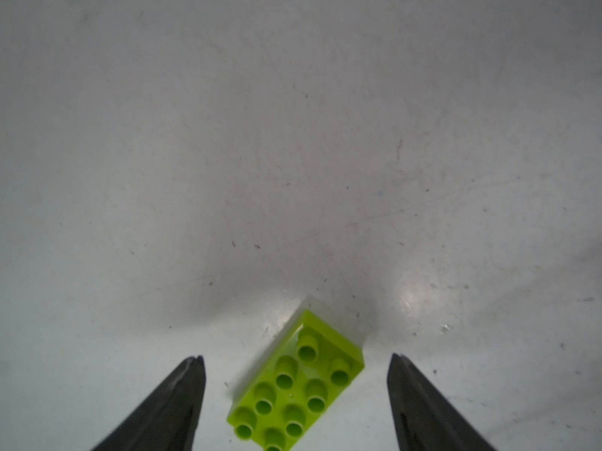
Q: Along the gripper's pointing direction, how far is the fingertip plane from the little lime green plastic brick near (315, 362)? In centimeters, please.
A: 0.8 cm.
